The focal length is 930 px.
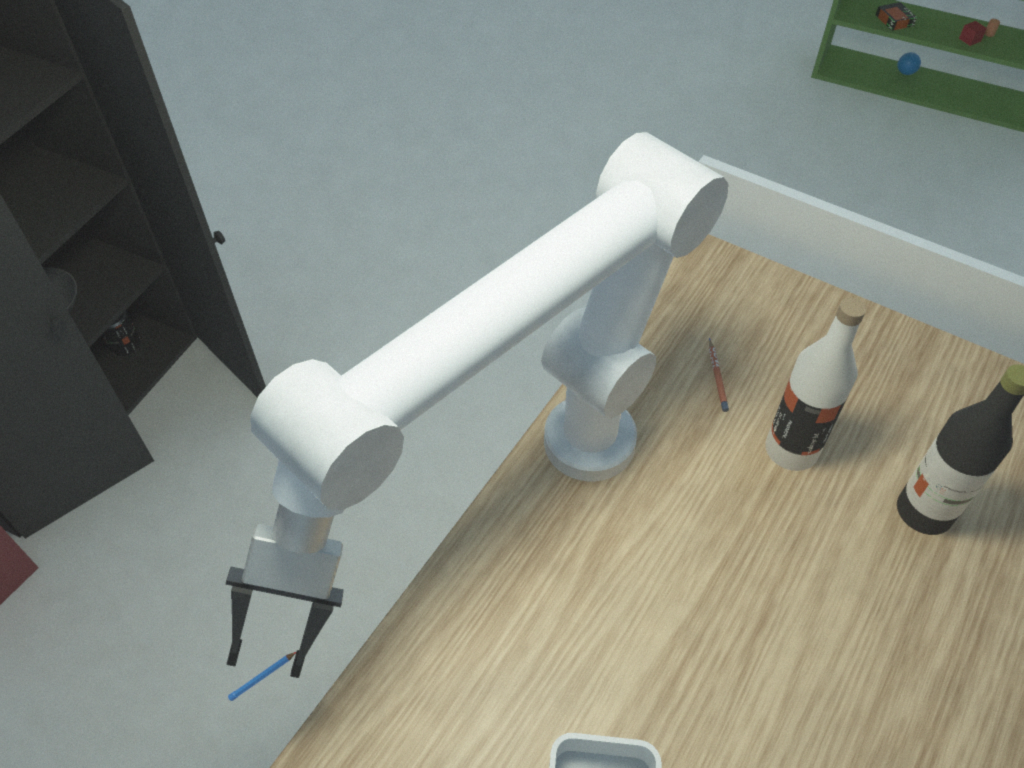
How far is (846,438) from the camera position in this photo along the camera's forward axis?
1.335 m

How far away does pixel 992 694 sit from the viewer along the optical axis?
3.647 ft

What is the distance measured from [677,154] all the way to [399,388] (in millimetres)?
405

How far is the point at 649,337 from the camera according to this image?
1451 millimetres

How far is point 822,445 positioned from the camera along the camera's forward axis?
1265mm

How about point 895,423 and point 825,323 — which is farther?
point 825,323

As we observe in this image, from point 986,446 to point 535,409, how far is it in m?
1.164

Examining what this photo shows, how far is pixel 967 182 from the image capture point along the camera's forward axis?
2.602 metres

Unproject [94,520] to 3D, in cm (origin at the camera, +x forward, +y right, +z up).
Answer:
(196.5, -88.5, -28.9)

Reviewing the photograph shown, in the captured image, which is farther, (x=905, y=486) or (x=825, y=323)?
(x=825, y=323)

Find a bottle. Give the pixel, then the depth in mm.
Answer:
[816,392], 1163 mm

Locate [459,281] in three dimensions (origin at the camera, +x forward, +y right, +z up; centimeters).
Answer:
(238.0, -13.5, 26.3)

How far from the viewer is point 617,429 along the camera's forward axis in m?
1.276

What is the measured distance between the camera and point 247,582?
93.3 cm

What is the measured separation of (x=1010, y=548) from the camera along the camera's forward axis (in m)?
1.228

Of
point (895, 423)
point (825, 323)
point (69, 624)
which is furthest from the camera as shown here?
point (69, 624)

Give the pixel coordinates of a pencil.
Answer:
(260, 676)

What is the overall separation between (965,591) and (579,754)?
544 millimetres

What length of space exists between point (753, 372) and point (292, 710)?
104.3cm
